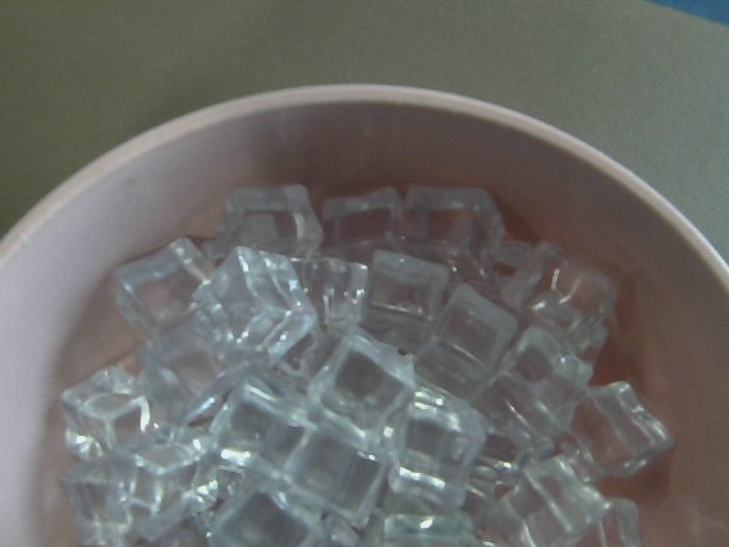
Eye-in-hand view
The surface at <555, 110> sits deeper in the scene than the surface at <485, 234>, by 1.9 inches.
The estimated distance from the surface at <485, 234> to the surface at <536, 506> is 3.1 inches.
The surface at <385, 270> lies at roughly 6.7 inches from the camera.
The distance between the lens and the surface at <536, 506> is 6.8 inches.
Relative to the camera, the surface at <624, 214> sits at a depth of 5.3 inches.
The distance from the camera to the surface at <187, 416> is 6.5 inches.
